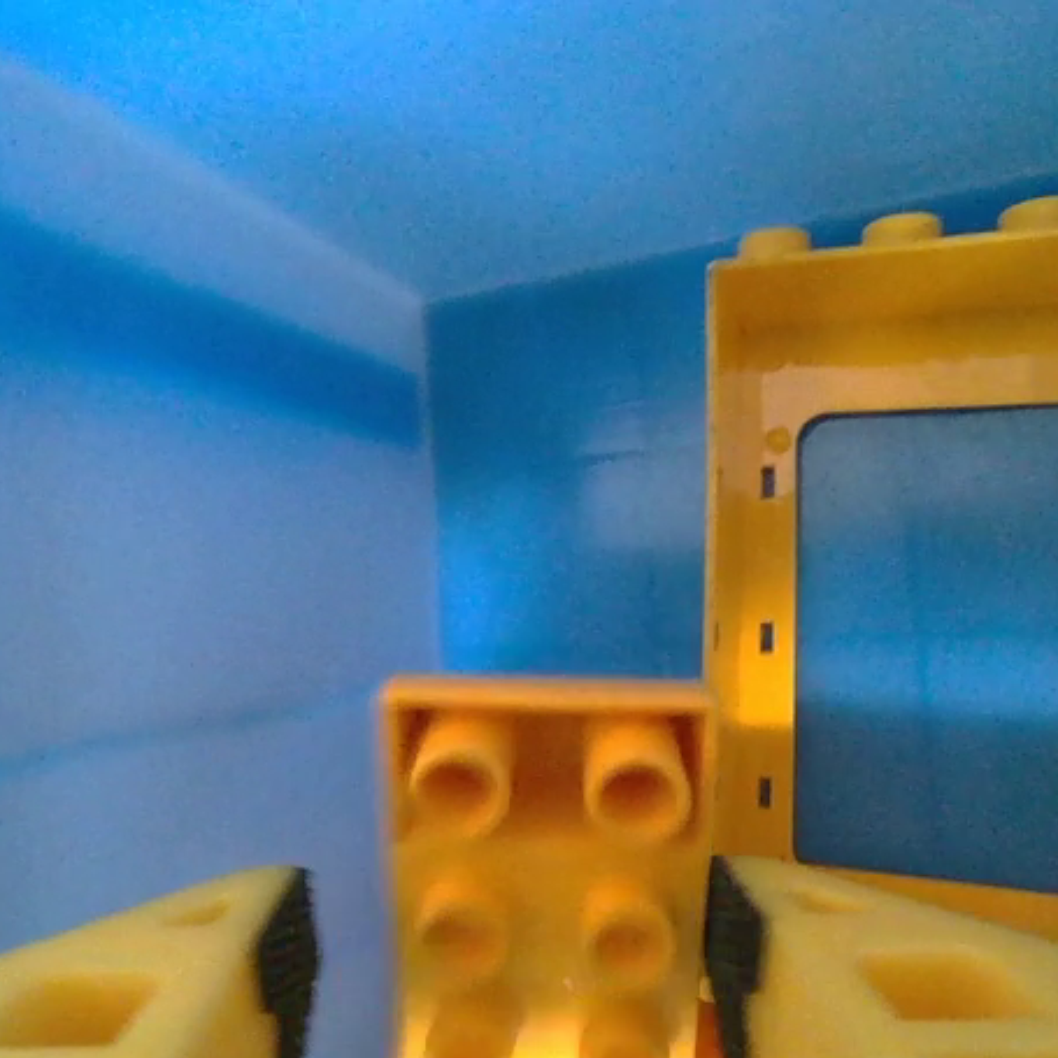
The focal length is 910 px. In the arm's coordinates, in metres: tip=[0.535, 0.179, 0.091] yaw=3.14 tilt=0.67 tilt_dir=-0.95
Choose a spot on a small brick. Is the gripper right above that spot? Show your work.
Small brick: pixel (545, 908)
Going straight down, the gripper lands at: (509, 903)
Offset right in the picture ~ 0.005 m
Offset up in the picture ~ 0.001 m
Picture right, in the arm's axes = (cos(yaw), sin(yaw)) = (cos(3.14), sin(3.14)) = (-1.000, 0.002)
Picture up, in the arm's axes = (-sin(yaw), cos(yaw)) = (-0.002, -1.000)
Move = offset right * picture right + offset up * picture up = 0.005 * (-1.000, 0.002) + 0.001 * (-0.002, -1.000) = (-0.005, -0.001) m
New position = tip + move = (0.535, 0.179) + (-0.005, -0.001) = (0.530, 0.178) m
Length of the move = sqrt((-0.005)**2 + (-0.001)**2) = 0.005 m
Lined up (within 0.02 m)? 0.005 < 0.02, so yes
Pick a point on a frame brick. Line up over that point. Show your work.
Frame brick: pixel (956, 326)
Going straight down, the gripper lands at: (509, 903)
Offset right in the picture ~ 0.048 m
Offset up in the picture ~ 0.072 m
Picture right, in the arm's axes = (cos(yaw), sin(yaw)) = (cos(3.14), sin(3.14)) = (-1.000, 0.002)
Picture up, in the arm's axes = (-sin(yaw), cos(yaw)) = (-0.002, -1.000)
Move = offset right * picture right + offset up * picture up = 0.048 * (-1.000, 0.002) + 0.072 * (-0.002, -1.000) = (-0.048, -0.072) m
New position = tip + move = (0.535, 0.179) + (-0.048, -0.072) = (0.487, 0.107) m
Length of the move = sqrt((-0.048)**2 + (-0.072)**2) = 0.087 m
Already lined up (within 0.02 m)? 0.087 >= 0.02, so no
